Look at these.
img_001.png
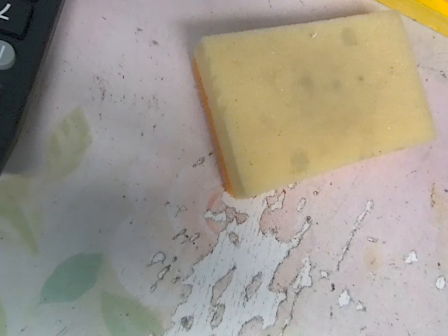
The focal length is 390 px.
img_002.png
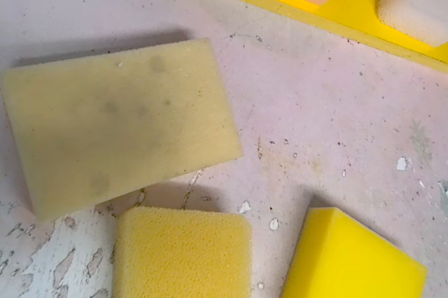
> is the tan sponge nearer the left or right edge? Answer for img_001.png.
right
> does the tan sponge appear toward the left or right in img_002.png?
left
